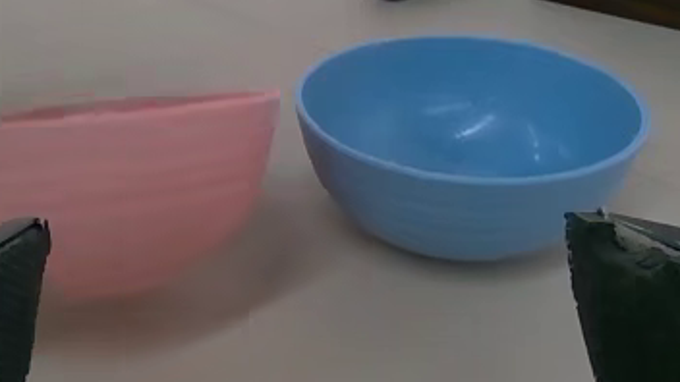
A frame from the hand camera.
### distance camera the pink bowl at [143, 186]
8.2 inches.

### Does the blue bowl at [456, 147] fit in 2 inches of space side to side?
No.

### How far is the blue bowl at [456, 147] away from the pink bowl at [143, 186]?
6.9 inches.

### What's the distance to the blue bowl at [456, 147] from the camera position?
13.2 inches.

